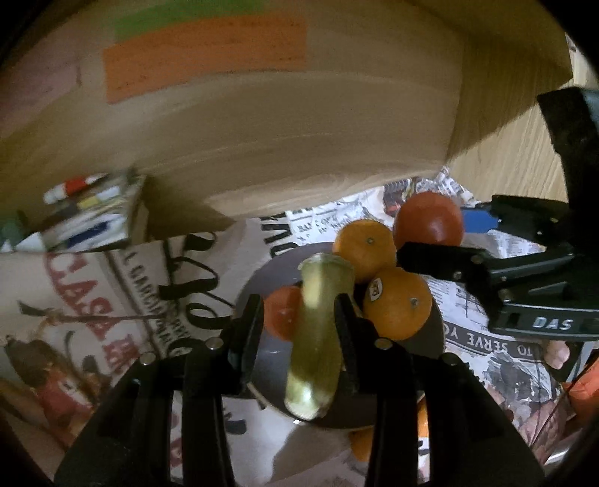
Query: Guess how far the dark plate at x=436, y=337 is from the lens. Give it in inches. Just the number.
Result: 6.8
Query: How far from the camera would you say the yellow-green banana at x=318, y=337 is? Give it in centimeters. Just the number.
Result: 13.8
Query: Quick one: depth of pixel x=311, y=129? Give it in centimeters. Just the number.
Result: 25.0
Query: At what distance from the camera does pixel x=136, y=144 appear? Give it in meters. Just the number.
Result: 0.172
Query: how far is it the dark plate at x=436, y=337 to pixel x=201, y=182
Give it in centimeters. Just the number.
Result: 29.0
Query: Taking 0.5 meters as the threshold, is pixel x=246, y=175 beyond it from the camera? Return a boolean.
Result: false
